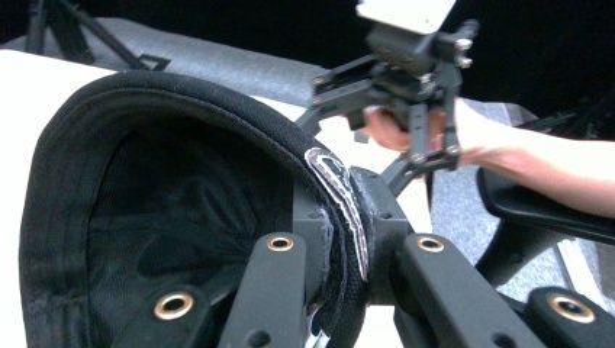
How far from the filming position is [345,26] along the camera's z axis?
1.29 m

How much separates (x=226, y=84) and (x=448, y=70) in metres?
1.31

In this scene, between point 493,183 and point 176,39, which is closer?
point 493,183

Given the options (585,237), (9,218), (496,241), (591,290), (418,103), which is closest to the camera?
(418,103)

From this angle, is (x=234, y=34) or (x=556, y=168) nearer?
(x=556, y=168)

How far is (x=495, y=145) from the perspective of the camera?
11.69 inches

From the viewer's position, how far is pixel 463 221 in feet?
4.03

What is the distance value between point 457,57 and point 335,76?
0.304ft

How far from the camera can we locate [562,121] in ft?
4.25

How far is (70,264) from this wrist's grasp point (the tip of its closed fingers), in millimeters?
134

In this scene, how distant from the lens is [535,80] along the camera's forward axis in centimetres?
139.9

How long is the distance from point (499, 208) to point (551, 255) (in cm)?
126.3

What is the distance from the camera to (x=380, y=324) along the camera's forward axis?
0.28 metres

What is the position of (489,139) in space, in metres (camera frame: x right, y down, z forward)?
(0.169, -0.032, 0.292)

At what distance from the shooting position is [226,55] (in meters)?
1.54

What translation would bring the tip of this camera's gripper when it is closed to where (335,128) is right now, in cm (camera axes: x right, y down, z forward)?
(2.9, -7.1, 32.5)

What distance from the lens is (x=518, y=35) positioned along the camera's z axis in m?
1.26

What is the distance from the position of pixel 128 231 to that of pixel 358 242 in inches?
5.47

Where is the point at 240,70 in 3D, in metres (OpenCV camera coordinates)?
(-0.320, -0.491, 1.485)

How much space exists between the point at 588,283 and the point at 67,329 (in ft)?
5.49

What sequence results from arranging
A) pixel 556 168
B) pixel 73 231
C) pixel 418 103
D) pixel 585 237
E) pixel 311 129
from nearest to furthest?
pixel 73 231 < pixel 418 103 < pixel 311 129 < pixel 556 168 < pixel 585 237

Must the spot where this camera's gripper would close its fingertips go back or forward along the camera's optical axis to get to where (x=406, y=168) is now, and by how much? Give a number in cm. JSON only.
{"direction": "forward", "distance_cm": 8.9}

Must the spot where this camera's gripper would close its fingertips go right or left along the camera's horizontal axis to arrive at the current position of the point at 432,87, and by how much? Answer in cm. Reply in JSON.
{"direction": "right", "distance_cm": 7.9}

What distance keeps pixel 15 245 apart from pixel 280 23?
126.5 centimetres

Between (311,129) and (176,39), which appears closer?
(311,129)

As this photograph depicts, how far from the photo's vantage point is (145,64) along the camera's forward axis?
4.608 ft

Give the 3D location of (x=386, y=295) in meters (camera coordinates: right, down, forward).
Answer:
(0.021, 0.032, 0.084)
